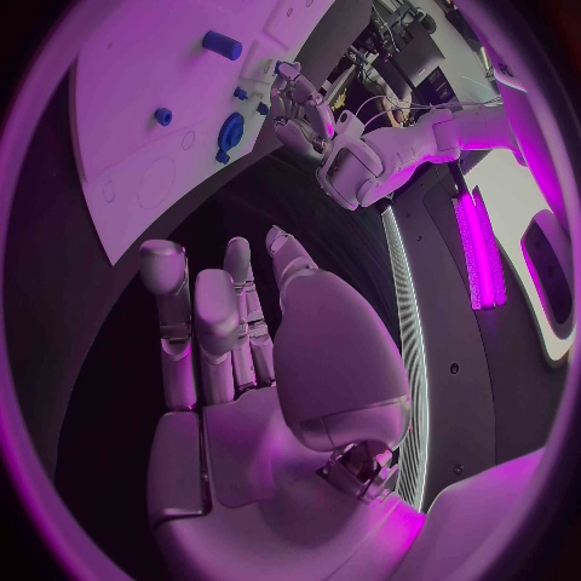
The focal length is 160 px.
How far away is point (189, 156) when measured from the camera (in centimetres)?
18.2

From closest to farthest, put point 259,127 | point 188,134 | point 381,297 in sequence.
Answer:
1. point 188,134
2. point 259,127
3. point 381,297

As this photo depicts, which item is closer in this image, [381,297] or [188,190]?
[188,190]

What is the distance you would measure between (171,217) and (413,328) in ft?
5.567

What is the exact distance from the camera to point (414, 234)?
166.8 cm

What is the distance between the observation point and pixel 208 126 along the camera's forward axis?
175 millimetres

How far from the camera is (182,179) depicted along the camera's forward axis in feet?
0.653

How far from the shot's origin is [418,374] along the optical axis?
0.964 metres

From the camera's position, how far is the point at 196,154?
19.3cm

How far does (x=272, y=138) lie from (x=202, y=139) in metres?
0.377

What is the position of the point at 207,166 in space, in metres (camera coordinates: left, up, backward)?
(0.141, 0.179, -0.242)

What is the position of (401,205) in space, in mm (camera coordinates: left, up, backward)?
(-1868, 1109, -2128)

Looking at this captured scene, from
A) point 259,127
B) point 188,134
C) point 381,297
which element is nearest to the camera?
point 188,134

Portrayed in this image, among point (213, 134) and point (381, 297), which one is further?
point (381, 297)

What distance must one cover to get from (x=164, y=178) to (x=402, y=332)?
5.652 ft

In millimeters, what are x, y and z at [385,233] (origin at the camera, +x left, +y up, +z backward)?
(-1510, 699, -2156)

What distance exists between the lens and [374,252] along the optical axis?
1.612 m

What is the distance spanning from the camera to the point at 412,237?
5.526 feet

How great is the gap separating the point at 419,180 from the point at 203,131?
3210 mm

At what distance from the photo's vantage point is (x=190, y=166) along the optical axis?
19.9 centimetres

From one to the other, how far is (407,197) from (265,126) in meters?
2.789

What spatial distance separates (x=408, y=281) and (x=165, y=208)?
1975 millimetres

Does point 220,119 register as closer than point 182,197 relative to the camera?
Yes
